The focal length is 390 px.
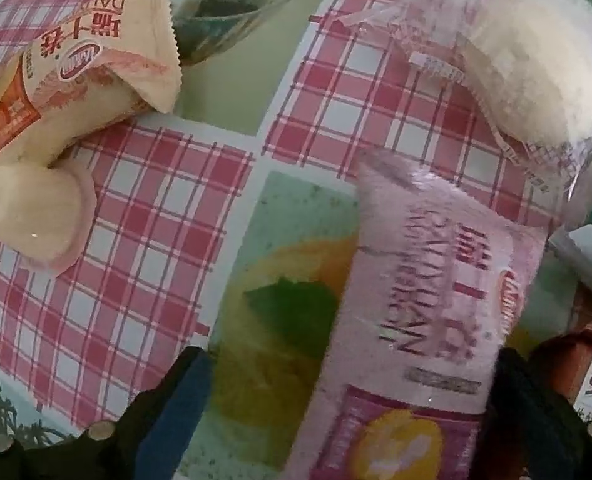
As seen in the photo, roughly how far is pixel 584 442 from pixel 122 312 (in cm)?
14.4

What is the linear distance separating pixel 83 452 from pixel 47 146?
11.4cm

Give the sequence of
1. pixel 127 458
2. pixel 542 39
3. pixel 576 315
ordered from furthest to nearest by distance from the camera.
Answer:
pixel 576 315, pixel 542 39, pixel 127 458

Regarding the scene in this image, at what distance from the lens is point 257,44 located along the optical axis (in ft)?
0.45

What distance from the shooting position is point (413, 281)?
87 millimetres

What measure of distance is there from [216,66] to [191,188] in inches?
1.98

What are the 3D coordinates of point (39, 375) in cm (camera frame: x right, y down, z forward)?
(-11.1, 5.6, 12.9)

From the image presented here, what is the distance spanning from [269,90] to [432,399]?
0.12m

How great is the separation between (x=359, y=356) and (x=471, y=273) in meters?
0.03

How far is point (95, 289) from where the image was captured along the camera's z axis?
0.13 m

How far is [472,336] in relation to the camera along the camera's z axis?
0.08 m

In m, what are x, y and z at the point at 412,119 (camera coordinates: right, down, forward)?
(0.040, -0.043, 0.126)

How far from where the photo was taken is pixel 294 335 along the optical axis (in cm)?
12.0

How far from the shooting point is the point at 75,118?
0.391 feet

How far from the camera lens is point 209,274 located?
0.13 metres

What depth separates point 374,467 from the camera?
78 millimetres

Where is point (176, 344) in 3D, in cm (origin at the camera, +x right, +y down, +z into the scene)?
(-4.1, 3.5, 12.4)

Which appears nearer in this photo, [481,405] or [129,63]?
[481,405]

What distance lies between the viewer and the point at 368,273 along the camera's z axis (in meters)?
0.09

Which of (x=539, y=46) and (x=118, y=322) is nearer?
(x=539, y=46)

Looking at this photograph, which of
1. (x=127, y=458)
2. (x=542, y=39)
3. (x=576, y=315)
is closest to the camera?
(x=127, y=458)

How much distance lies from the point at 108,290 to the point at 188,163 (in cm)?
5.5
